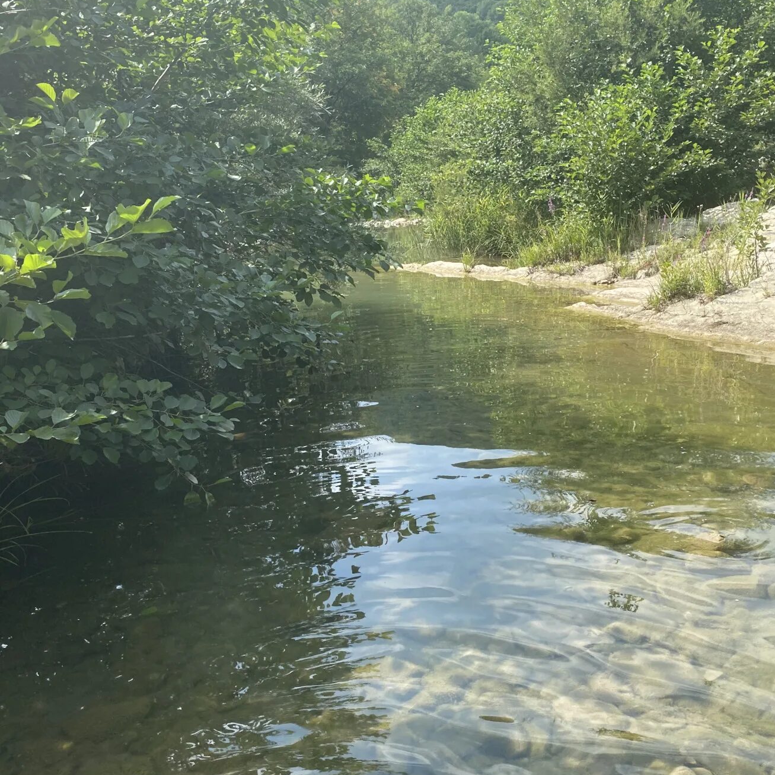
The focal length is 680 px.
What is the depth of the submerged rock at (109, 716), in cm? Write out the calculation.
Opposite edges: (66, 731), (152, 705)
Real size ≈ 32.6 cm
Apparent size = √((152 − 66)² + (731 − 705)²) = 90 px
Depth = focal length × real size / apparent size = 680 × 32.6 / 90 = 246.3 cm
